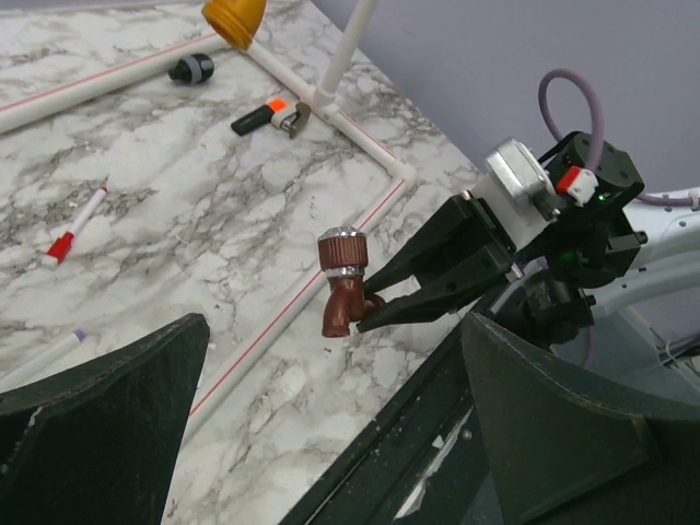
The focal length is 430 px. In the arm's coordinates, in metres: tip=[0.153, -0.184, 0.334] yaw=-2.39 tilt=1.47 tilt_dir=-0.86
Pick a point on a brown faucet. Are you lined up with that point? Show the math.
Brown faucet: pixel (343, 257)
Going straight down, the gripper lands at: (204, 465)
Error right in the image ≈ 0.049 m
Error up in the image ≈ 0.112 m
Image right, in the arm's axes = (cos(yaw), sin(yaw)) = (cos(-2.39), sin(-2.39)) = (-0.731, -0.683)
Image up, in the arm's axes = (-sin(yaw), cos(yaw)) = (0.683, -0.731)
Move = error right × image right + error up × image up = 0.049 × (-0.731, -0.683) + 0.112 × (0.683, -0.731) = (0.041, -0.115) m
Goal = tip + move = (0.153, -0.184) + (0.041, -0.115) = (0.194, -0.299) m
Distance to move = √(0.041² + (-0.115)²) = 0.122 m
Lined up (within 0.02 m)? 0.122 ≥ 0.02, so no
